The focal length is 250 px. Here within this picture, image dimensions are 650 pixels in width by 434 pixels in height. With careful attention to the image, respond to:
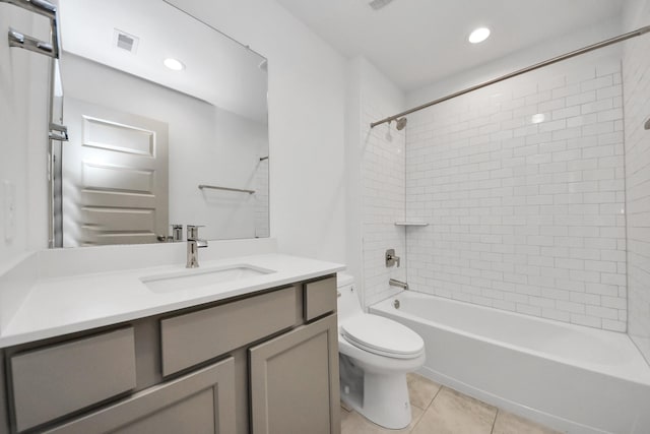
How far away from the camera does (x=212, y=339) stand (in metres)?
0.69

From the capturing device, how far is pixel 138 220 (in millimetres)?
1077

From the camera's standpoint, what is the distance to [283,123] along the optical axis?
5.33ft

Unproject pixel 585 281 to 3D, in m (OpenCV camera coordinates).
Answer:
(1.80, 0.44, 1.76)

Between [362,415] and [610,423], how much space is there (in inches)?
47.3

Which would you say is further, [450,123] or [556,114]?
[450,123]

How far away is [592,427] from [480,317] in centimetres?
87

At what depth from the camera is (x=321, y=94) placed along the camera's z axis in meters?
1.91

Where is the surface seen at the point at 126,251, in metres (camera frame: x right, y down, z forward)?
(-0.80, 0.14, 1.02)

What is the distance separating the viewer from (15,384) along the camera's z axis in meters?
0.43

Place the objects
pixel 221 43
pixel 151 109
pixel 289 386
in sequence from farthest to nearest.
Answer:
pixel 221 43 → pixel 151 109 → pixel 289 386

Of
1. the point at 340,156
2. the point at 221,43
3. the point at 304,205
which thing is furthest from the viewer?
the point at 340,156

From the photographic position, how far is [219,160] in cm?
135

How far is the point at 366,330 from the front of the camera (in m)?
1.48

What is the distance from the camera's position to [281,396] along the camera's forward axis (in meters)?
0.85

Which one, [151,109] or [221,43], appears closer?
[151,109]

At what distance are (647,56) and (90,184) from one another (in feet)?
8.74

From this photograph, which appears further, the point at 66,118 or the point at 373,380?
the point at 373,380

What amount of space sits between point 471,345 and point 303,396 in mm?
1246

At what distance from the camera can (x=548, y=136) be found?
6.19 feet

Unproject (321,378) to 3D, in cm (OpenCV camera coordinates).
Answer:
(-1, 63, 100)

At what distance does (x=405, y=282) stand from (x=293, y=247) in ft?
4.79

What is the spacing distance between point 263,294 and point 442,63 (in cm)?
240
